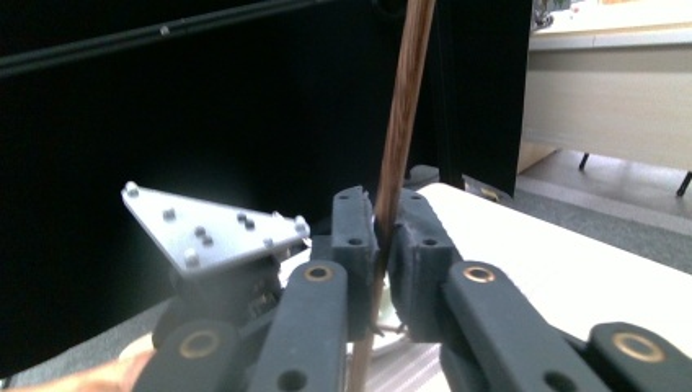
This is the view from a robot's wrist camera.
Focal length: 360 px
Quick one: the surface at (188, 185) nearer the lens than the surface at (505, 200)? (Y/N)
Y
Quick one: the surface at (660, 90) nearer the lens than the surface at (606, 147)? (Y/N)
Y
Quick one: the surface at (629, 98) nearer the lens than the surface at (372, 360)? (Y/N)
N
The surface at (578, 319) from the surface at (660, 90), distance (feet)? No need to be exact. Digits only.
4
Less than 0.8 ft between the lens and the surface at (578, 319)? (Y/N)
N
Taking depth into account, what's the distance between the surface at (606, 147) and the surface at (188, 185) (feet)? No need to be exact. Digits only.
5
